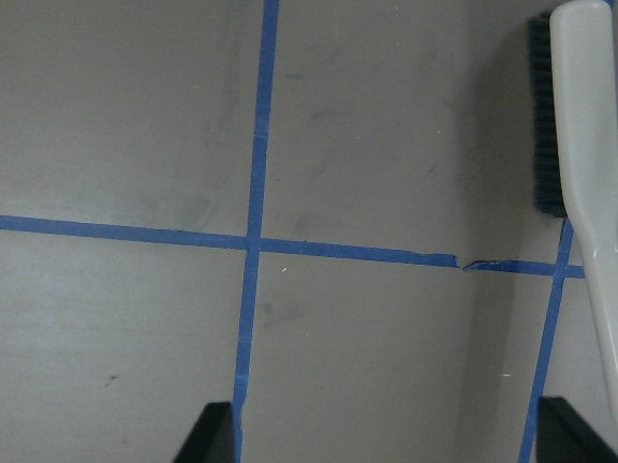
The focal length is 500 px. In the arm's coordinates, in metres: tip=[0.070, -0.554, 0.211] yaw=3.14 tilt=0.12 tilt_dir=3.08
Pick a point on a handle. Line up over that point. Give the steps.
Handle: at (614, 318)
Going straight down, the gripper lands at: (329, 280)
Gap right in the picture ≈ 0.175 m
Gap up in the picture ≈ -0.019 m
Picture right, in the arm's axes = (cos(yaw), sin(yaw)) = (cos(3.14), sin(3.14)) = (-1.000, 0.002)
Picture up, in the arm's axes = (-sin(yaw), cos(yaw)) = (-0.002, -1.000)
Move = gap right · picture right + gap up · picture up = 0.175 · (-1.000, 0.002) + (-0.019) · (-0.002, -1.000) = (-0.175, 0.019) m
Target = tip + move = (0.070, -0.554) + (-0.175, 0.019) = (-0.105, -0.535) m
Length of the move = √((-0.175)² + 0.019²) = 0.176 m
Lined up already (within 0.02 m)? 0.176 ≥ 0.02, so no
